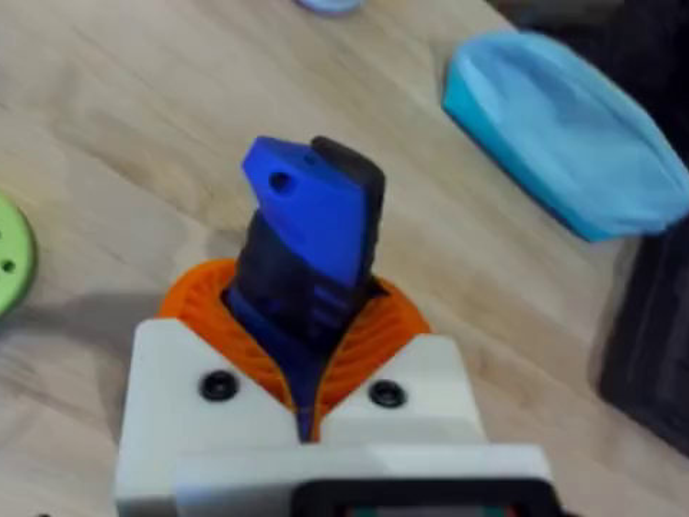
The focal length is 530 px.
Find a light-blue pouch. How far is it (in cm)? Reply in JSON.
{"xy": [564, 129], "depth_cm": 40.5}
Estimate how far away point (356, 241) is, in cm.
16.4
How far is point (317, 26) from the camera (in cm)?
39.3
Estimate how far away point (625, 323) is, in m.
0.47
